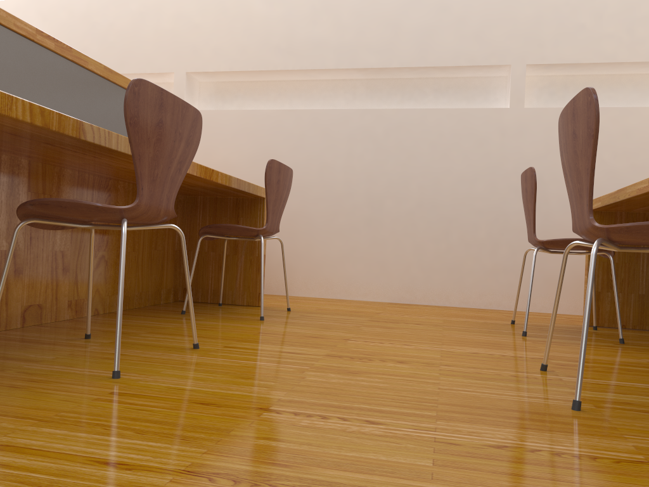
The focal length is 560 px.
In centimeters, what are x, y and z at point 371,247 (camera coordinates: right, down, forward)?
(30, 3, 352)

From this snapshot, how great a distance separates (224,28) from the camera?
3.77m

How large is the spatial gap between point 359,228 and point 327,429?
2619 mm

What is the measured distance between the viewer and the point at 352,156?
356 cm

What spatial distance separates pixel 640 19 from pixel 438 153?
4.42ft

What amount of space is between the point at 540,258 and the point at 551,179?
1.53 feet

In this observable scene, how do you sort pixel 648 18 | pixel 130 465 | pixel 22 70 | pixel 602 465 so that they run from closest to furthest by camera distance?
pixel 130 465, pixel 602 465, pixel 22 70, pixel 648 18

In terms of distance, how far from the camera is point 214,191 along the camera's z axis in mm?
2640

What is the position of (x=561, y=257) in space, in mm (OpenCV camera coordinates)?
(1382, 83, 3282)

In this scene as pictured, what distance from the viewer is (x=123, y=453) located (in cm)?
81

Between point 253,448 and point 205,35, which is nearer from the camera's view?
point 253,448

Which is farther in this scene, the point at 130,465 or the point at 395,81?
the point at 395,81

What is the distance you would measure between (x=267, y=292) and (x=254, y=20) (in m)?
1.79

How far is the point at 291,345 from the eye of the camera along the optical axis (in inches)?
69.8

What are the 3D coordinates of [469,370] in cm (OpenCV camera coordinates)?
(39, 34, 152)

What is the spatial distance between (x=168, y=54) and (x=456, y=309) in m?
2.55

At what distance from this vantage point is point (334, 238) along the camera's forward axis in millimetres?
3573

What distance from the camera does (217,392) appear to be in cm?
117

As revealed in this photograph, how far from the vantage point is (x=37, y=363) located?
1355mm

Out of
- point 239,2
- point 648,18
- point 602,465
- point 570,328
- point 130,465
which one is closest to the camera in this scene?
point 130,465

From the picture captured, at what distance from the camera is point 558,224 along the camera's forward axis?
10.8 feet

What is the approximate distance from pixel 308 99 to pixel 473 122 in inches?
44.7

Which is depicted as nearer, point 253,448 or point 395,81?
point 253,448
